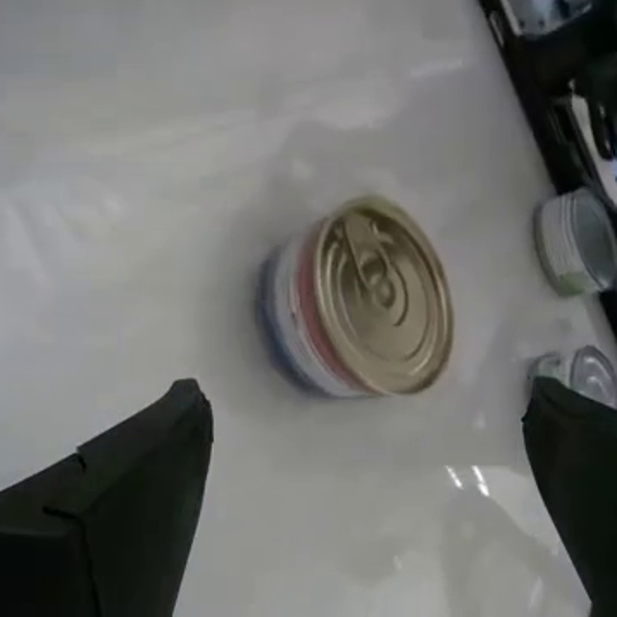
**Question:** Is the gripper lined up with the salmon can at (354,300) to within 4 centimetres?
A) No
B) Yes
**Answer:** B)

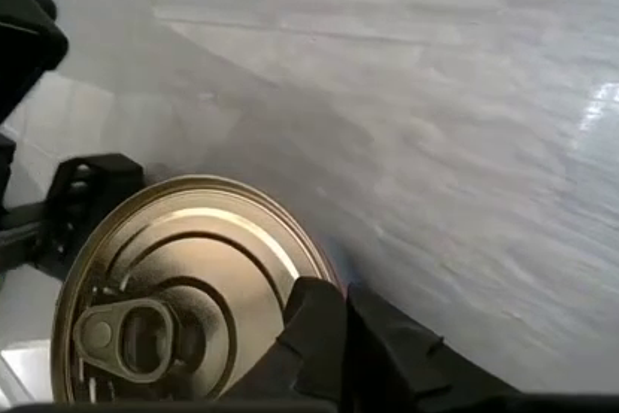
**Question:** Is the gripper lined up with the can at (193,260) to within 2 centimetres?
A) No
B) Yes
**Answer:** A)

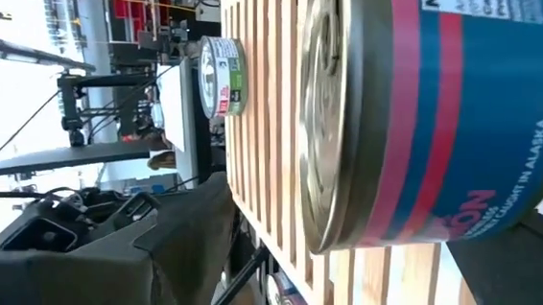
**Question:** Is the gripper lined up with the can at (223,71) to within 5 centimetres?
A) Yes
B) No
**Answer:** B)

